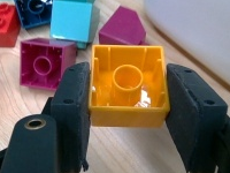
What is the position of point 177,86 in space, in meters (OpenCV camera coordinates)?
(0.022, 0.000, 0.090)

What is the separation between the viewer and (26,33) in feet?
0.695

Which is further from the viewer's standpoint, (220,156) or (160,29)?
(160,29)

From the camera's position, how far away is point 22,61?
170mm

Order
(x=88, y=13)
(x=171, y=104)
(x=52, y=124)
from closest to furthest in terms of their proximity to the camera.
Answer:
(x=52, y=124) < (x=171, y=104) < (x=88, y=13)

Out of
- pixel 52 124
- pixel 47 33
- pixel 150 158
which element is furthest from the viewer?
pixel 47 33

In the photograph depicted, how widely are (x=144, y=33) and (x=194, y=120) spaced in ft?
0.336

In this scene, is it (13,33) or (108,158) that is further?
(13,33)

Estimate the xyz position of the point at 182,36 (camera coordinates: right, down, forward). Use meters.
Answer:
(0.048, -0.036, 0.179)

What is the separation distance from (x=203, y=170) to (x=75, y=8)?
0.146 meters

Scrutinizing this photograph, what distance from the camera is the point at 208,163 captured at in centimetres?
8.1

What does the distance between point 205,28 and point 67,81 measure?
0.105 m

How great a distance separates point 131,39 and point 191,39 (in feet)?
0.139

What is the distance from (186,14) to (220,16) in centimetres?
2.6

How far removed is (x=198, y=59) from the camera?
181mm

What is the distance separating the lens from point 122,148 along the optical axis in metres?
0.160

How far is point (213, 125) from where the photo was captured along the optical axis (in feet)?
0.248

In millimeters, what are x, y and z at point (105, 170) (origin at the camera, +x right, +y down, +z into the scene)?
(-6, 50, 153)

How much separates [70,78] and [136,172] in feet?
0.283

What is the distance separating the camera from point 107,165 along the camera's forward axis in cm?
15.4

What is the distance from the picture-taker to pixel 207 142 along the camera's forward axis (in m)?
0.078

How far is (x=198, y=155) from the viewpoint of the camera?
8.0 cm

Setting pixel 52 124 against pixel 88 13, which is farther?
pixel 88 13
